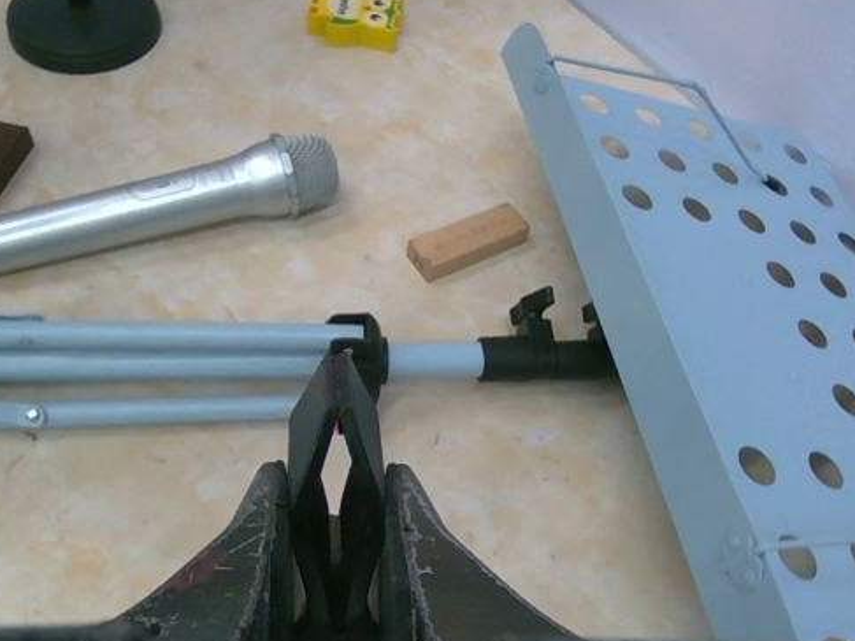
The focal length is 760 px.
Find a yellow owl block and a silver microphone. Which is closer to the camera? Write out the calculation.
Yellow owl block: at (353, 16), depth ≈ 56.7 cm
Silver microphone: at (276, 180), depth ≈ 44.4 cm
Depths: 44.4 < 56.7
Closer to the camera: silver microphone
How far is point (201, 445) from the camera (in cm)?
39.0
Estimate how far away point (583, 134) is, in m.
0.38
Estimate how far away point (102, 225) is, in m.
0.43
